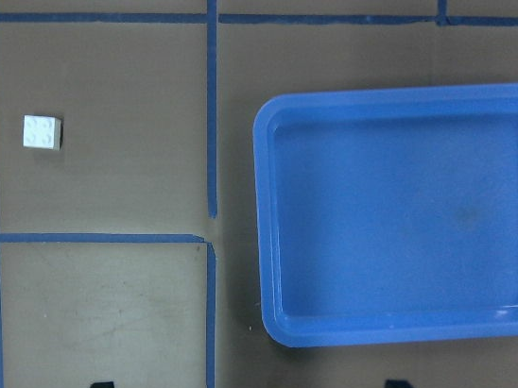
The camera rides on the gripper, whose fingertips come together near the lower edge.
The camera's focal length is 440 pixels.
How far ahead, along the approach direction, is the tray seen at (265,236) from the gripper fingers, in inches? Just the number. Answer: 11.9
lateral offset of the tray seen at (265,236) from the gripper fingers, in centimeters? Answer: 3.7 right
